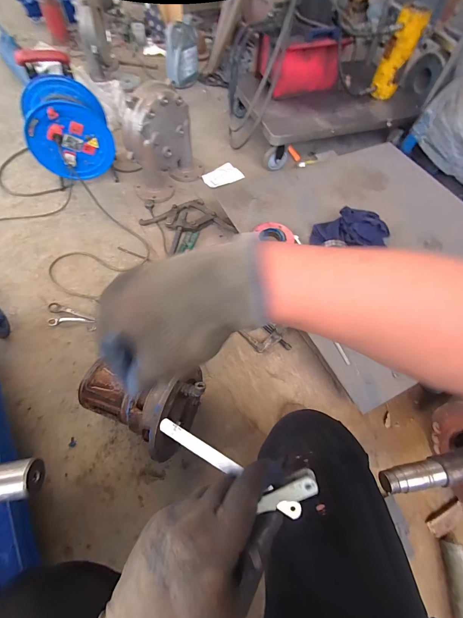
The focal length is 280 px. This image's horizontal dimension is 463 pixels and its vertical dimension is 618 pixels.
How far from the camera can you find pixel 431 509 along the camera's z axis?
75.3cm

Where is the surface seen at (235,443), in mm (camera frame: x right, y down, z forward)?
(11, 389, 805)

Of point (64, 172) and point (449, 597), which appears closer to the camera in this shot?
point (449, 597)

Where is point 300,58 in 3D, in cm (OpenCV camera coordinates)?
(32.5, -116.8, 132.5)

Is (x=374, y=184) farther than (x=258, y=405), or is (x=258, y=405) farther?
(x=374, y=184)

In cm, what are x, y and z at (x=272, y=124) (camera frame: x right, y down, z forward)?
(18.6, -82.0, 125.9)

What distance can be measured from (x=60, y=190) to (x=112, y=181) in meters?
0.218

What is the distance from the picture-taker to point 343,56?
4.284ft

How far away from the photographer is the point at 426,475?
640 mm

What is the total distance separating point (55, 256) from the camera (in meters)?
1.067

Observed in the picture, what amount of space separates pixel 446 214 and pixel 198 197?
107.3cm

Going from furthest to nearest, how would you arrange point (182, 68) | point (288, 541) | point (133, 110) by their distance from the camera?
point (182, 68)
point (133, 110)
point (288, 541)

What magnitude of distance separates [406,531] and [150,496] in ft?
2.214

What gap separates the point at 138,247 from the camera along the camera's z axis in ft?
3.694

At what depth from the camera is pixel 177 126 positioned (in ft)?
3.697

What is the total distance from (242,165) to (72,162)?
2.456 feet

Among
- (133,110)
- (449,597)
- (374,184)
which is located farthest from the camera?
(374,184)

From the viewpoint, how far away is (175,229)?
1.147 meters

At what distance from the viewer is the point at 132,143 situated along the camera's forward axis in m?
1.086

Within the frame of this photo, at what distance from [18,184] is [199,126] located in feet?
3.106

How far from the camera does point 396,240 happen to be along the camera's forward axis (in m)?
1.110

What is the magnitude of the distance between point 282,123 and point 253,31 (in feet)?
1.670

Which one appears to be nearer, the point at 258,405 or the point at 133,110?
the point at 258,405
